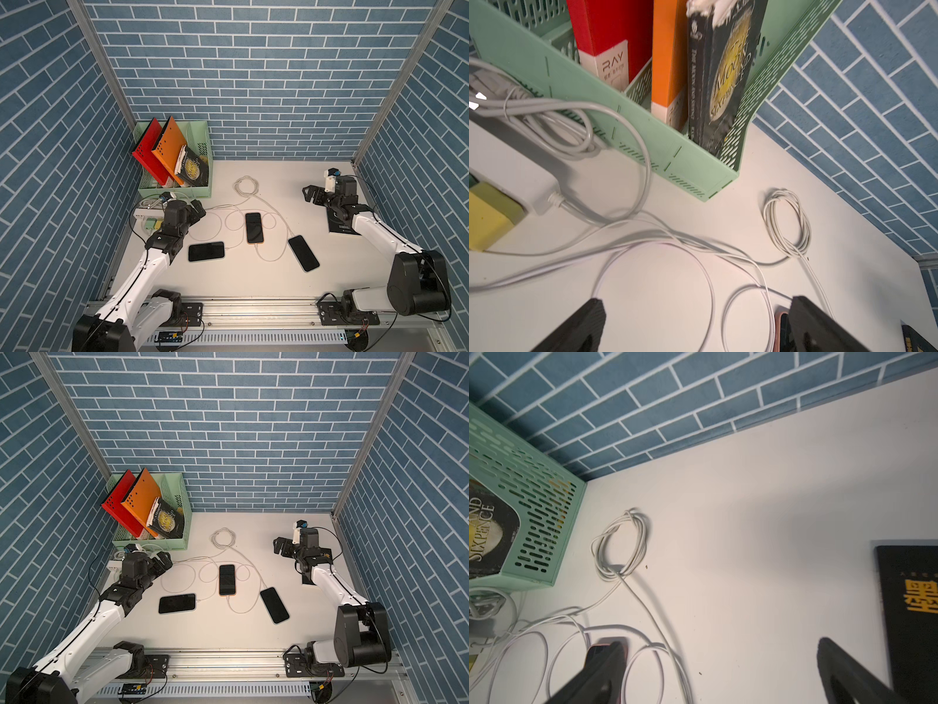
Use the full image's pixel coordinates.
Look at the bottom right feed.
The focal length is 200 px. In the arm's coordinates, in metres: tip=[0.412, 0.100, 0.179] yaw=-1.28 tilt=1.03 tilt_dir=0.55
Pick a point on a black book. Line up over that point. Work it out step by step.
Black book: pixel (934, 611)
Going straight down, the gripper lands at: (772, 651)
Error right in the picture ~ 0.152 m
Error up in the picture ~ 0.031 m
Picture right, in the arm's axes = (cos(yaw), sin(yaw)) = (cos(-1.28), sin(-1.28)) = (0.287, -0.958)
Picture up, in the arm's axes = (-sin(yaw), cos(yaw)) = (0.958, 0.287)
Move = error right * picture right + error up * picture up = 0.152 * (0.287, -0.958) + 0.031 * (0.958, 0.287) = (0.073, -0.137) m
Goal = tip + move = (0.412, 0.100) + (0.073, -0.137) = (0.485, -0.037) m
Distance to move = sqrt(0.073**2 + (-0.137)**2) = 0.155 m
Lined up before the move (within 0.02 m)? 0.155 >= 0.02, so no
